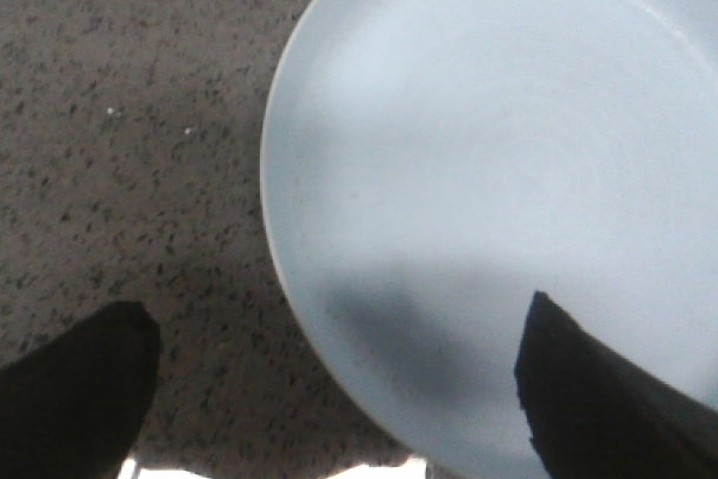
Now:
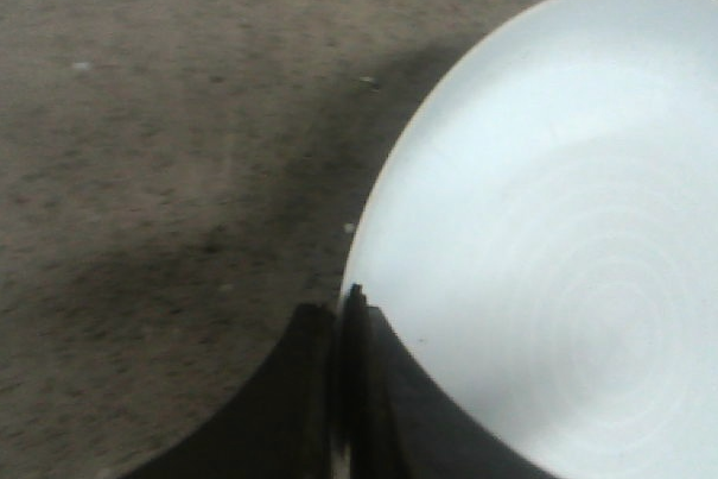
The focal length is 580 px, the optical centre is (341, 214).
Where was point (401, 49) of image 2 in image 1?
out of view
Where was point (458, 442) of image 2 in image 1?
on the gripper
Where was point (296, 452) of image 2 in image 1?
on the gripper
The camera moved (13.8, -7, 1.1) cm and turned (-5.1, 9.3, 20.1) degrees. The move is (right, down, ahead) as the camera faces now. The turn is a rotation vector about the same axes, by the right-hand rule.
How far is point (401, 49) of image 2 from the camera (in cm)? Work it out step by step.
Same point in image 1: out of view, so can't triangulate
Estimated depth: about 24.8 cm
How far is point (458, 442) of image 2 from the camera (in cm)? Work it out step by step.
Same point in image 1: it moves with the camera, so can't triangulate
Estimated depth: about 7.2 cm
